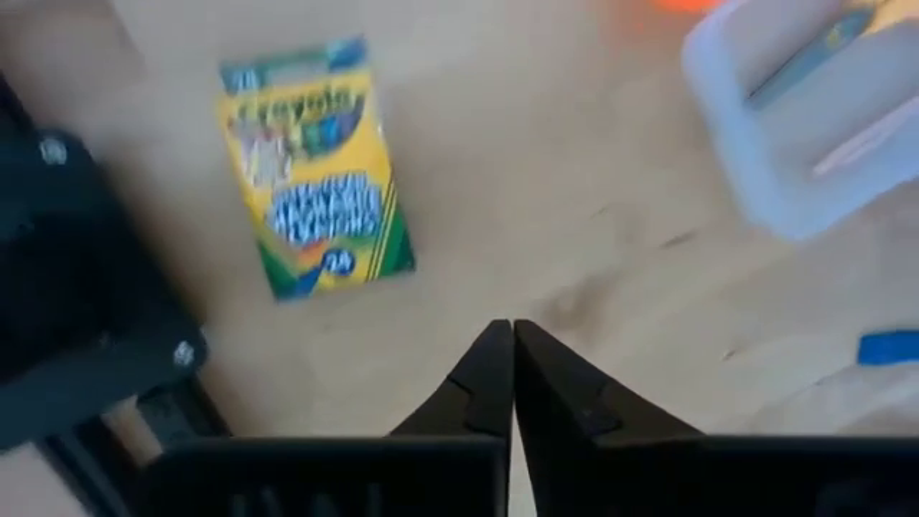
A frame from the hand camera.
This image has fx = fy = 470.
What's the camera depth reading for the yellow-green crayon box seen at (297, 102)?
The camera is separated from the yellow-green crayon box seen at (297, 102) by 20.3 cm.
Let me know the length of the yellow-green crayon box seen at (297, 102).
The length of the yellow-green crayon box seen at (297, 102) is about 11.6 cm.
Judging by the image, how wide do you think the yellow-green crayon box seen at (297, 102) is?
The width across the yellow-green crayon box seen at (297, 102) works out to 6.7 cm.
